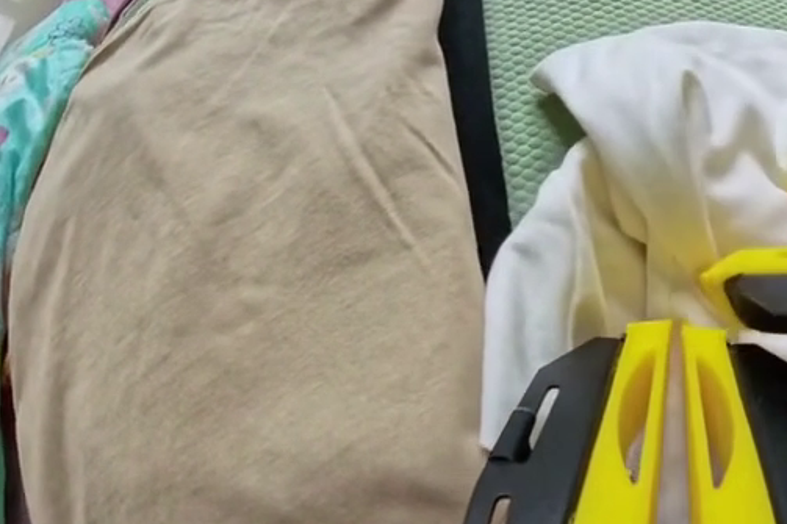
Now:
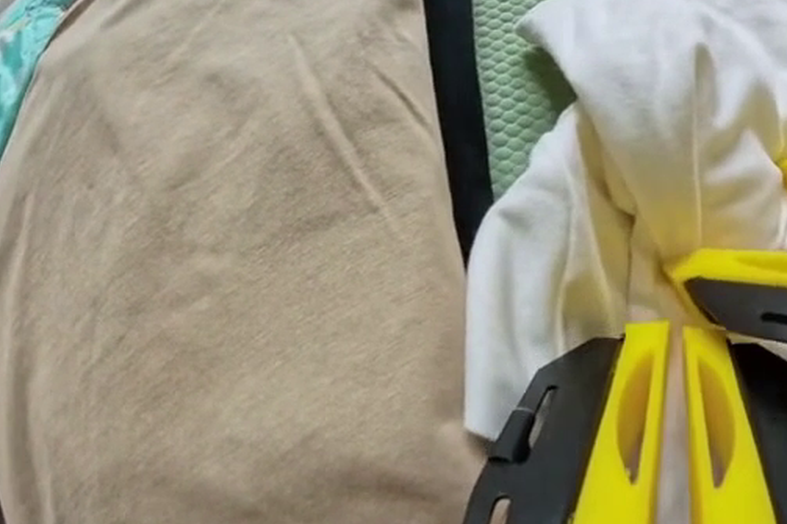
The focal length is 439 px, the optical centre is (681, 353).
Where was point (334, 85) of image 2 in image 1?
[367, 135]
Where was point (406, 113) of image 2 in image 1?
[433, 161]
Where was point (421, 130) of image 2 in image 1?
[448, 176]
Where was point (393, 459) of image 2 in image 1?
[423, 469]
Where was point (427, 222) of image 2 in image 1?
[455, 258]
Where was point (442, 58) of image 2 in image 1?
[462, 110]
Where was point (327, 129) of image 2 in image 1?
[363, 175]
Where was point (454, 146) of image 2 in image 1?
[477, 189]
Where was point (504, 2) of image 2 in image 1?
[517, 55]
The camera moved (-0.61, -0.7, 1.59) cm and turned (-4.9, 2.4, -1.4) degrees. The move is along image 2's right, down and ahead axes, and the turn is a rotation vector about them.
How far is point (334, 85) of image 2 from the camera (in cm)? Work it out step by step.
In image 1: (367, 135)
Lens distortion: too large to triangulate
Depth by eye ≈ 12.0 cm
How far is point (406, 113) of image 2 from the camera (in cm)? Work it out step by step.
In image 1: (433, 161)
Lens distortion: too large to triangulate
Depth by eye ≈ 13.4 cm
